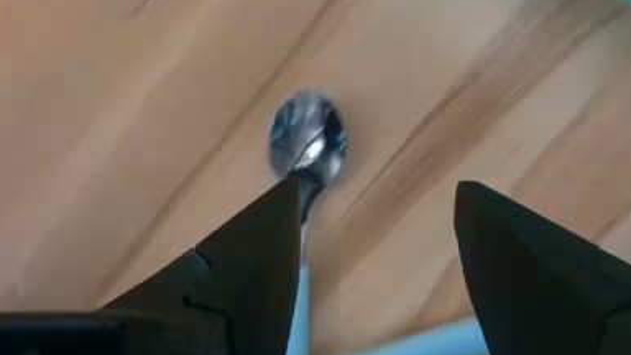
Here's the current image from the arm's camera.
<question>The spoon at (306, 135): left or right of the hand?</question>
<answer>Left</answer>
<question>What's the distance between the gripper's fingertips and the teal handle at (446, 345)?</question>
<answer>13 cm</answer>
<question>How far away along the pointing direction is the spoon at (306, 135) from the gripper fingertips?</question>
<answer>8 cm</answer>
